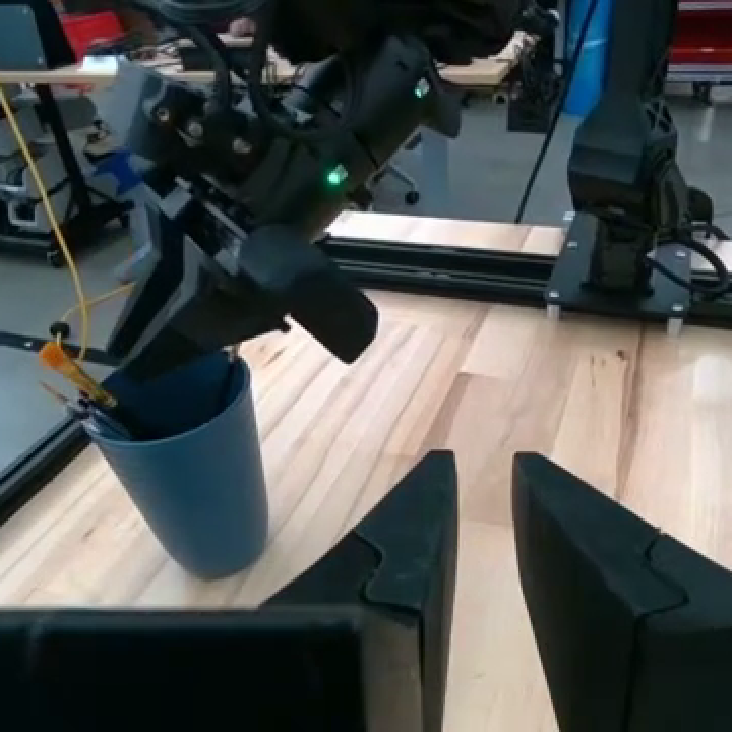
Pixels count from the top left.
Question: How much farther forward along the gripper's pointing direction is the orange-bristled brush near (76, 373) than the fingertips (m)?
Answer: The approach depth from the fingertips to the orange-bristled brush near (76, 373) is about 0.211 m.

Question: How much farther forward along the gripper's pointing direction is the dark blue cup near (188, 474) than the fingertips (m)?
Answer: The approach depth from the fingertips to the dark blue cup near (188, 474) is about 0.198 m.

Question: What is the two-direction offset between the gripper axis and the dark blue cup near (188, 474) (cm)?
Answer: The in-plane displacement from the gripper axis to the dark blue cup near (188, 474) amounts to 13.1 cm left and 10.7 cm down.

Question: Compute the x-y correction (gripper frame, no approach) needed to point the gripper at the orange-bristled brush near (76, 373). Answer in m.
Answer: The in-plane displacement from the gripper axis to the orange-bristled brush near (76, 373) amounts to 0.186 m left and 0.057 m down.

